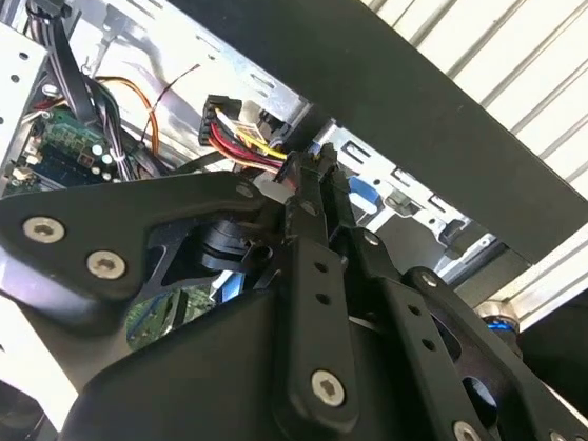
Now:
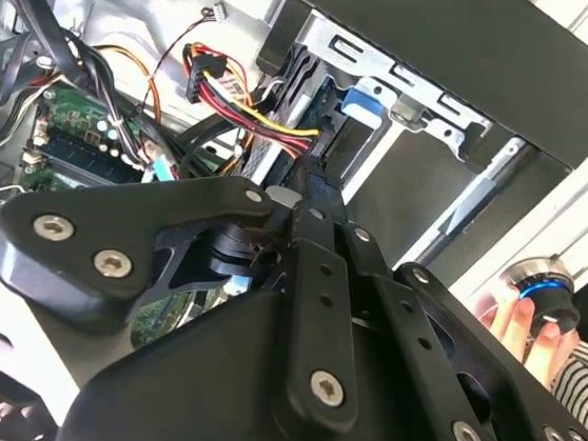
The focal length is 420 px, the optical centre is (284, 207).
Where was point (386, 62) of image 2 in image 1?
[389, 166]
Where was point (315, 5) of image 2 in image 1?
[335, 118]
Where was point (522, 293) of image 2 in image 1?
hidden
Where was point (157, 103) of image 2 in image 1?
[155, 134]
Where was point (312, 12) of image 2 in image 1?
[331, 119]
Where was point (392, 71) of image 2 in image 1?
[393, 173]
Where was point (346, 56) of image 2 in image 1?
[355, 158]
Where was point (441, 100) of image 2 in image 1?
[430, 199]
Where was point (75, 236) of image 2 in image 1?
on the gripper
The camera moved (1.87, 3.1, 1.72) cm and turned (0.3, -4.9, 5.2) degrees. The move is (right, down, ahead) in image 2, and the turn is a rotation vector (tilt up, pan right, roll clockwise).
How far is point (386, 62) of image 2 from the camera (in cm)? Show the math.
Same point in image 1: (389, 166)
Lens distortion: small
With the camera's turn undone = (389, 166) rotated by (-0.3, 4.9, -5.2) degrees = (424, 156)
Disparity in y = 156 - 62 = 94 px
Pixels from centre = 156 - 207 = -51 px
Depth = (focal length · move down - pixels from centre · move ahead) / disparity = (420 · 3.1 - (-51) · 1.72) / 94 = (1302 - (-87.72)) / 94 = 1389.72 / 94 = 14.8 cm
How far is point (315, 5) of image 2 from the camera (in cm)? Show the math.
Same point in image 1: (335, 118)
Lens distortion: small
With the camera's turn undone = (335, 118) rotated by (-0.3, 4.9, -5.2) degrees = (363, 113)
Disparity in y = 113 - 5 = 108 px
Pixels from centre = 113 - 207 = -94 px
Depth = (focal length · move down - pixels from centre · move ahead) / disparity = (420 · 3.1 - (-94) · 1.72) / 108 = (1302 - (-161.68)) / 108 = 1463.68 / 108 = 13.6 cm
